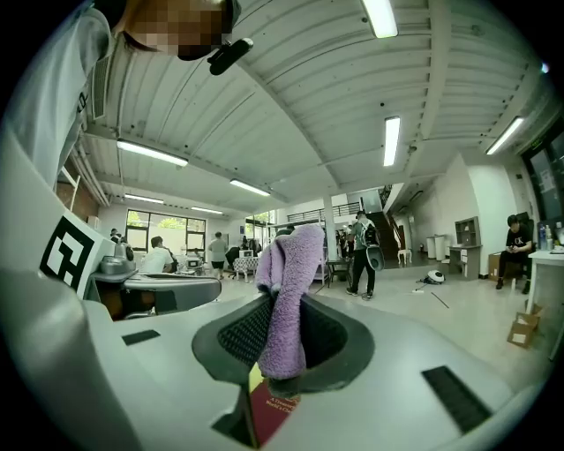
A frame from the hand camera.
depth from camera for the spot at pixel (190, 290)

It's about 107 mm away.

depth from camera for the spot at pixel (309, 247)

It's about 108 mm away.

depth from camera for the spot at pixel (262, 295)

It's about 95 mm away.

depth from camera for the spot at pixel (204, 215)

It's about 5358 mm away.

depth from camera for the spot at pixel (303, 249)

It's about 107 mm away.

